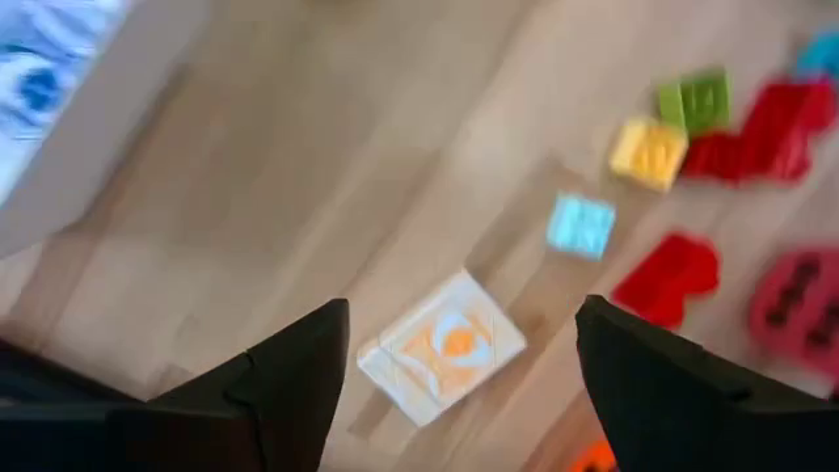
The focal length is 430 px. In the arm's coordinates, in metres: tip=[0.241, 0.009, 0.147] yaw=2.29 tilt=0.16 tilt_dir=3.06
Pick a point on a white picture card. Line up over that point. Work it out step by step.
White picture card: pixel (439, 348)
Where the gripper would land: (410, 209)
Error right in the picture ≈ 0.016 m
Error up in the picture ≈ -0.086 m
Picture right, in the arm's axes = (cos(yaw), sin(yaw)) = (cos(2.29), sin(2.29)) = (-0.659, 0.752)
Picture up, in the arm's axes = (-sin(yaw), cos(yaw)) = (-0.752, -0.659)
Move = error right × picture right + error up × picture up = 0.016 × (-0.659, 0.752) + (-0.086) × (-0.752, -0.659) = (0.054, 0.069) m
Target = tip + move = (0.241, 0.009) + (0.054, 0.069) = (0.295, 0.078) m
Length of the move = √(0.054² + 0.069²) = 0.088 m
Lined up to begin with (within 0.02 m)? 0.088 ≥ 0.02, so no
